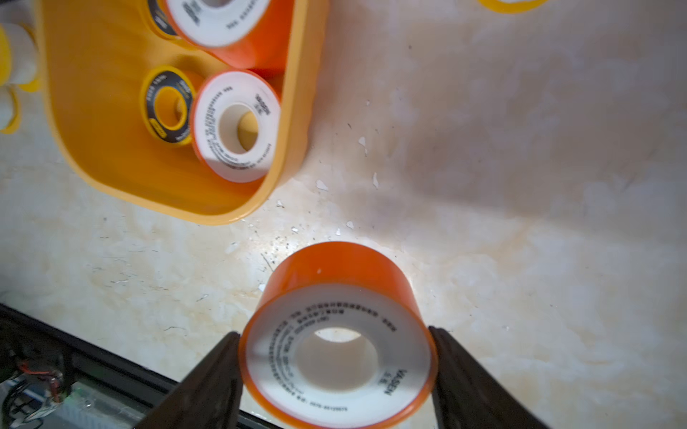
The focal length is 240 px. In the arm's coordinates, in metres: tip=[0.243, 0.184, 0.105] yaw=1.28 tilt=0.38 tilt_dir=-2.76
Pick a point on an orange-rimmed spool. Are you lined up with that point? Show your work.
Orange-rimmed spool: pixel (336, 290)
Going straight down, the gripper lands at: (368, 256)
Gap right in the picture ~ 0.003 m
Gap up in the picture ~ 0.029 m, after correcting for the viewing angle (in raw pixels, the point is below the landing spot)
Picture right, in the arm's axes = (cos(yaw), sin(yaw)) = (cos(1.28), sin(1.28)) = (0.287, 0.958)
Picture up, in the arm's axes = (-sin(yaw), cos(yaw)) = (-0.958, 0.287)
Move = gap right * picture right + gap up * picture up = 0.003 * (0.287, 0.958) + 0.029 * (-0.958, 0.287) = (-0.027, 0.011) m
New position = tip + move = (0.243, 0.184) + (-0.027, 0.011) = (0.216, 0.195) m
Distance to move = sqrt((-0.027)**2 + 0.011**2) = 0.029 m
Lined up (within 0.02 m)? 0.029 >= 0.02, so no
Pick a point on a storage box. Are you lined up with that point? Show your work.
Storage box: pixel (97, 141)
Going straight down, the gripper lands at: (368, 256)
Gap right in the picture ~ -0.182 m
Gap up in the picture ~ 0.079 m
Picture right, in the arm's axes = (cos(yaw), sin(yaw)) = (cos(1.28), sin(1.28)) = (0.287, 0.958)
Picture up, in the arm's axes = (-sin(yaw), cos(yaw)) = (-0.958, 0.287)
Move = gap right * picture right + gap up * picture up = -0.182 * (0.287, 0.958) + 0.079 * (-0.958, 0.287) = (-0.128, -0.152) m
New position = tip + move = (0.243, 0.184) + (-0.128, -0.152) = (0.115, 0.032) m
Distance to move = sqrt((-0.128)**2 + (-0.152)**2) = 0.199 m
Lined up (within 0.02 m)? 0.199 >= 0.02, so no
